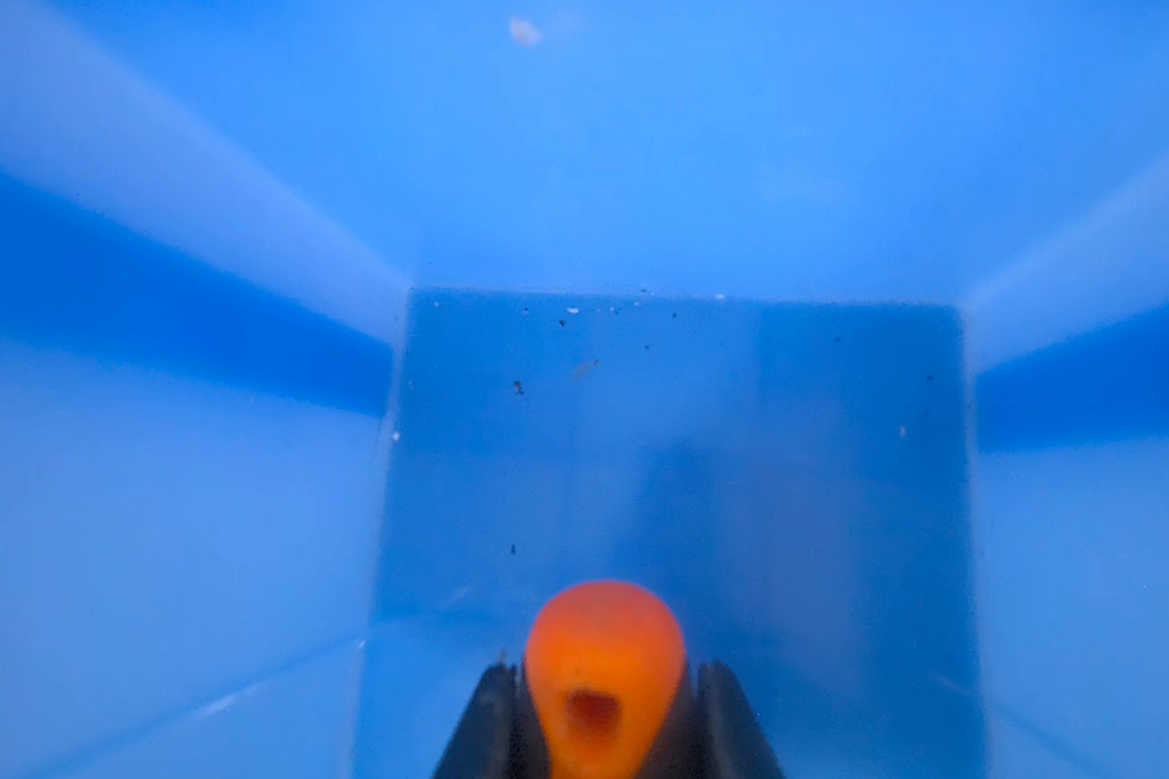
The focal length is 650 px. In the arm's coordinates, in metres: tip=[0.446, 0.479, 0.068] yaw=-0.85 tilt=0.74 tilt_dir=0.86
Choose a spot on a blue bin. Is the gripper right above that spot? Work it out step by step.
Blue bin: at (824, 78)
Where the gripper would land: (609, 701)
Offset right in the image ≈ 0.029 m
Offset up in the image ≈ 0.066 m
Image right, in the arm's axes = (cos(yaw), sin(yaw)) = (cos(-0.85), sin(-0.85)) = (0.660, -0.751)
Image up, in the arm's axes = (-sin(yaw), cos(yaw)) = (0.751, 0.660)
Move = offset right × image right + offset up × image up = 0.029 × (0.660, -0.751) + 0.066 × (0.751, 0.660) = (0.069, 0.022) m
Target = tip + move = (0.446, 0.479) + (0.069, 0.022) = (0.515, 0.501) m
Length of the move = √(0.069² + 0.022²) = 0.072 m
Lined up (within 0.02 m)? 0.072 ≥ 0.02, so no
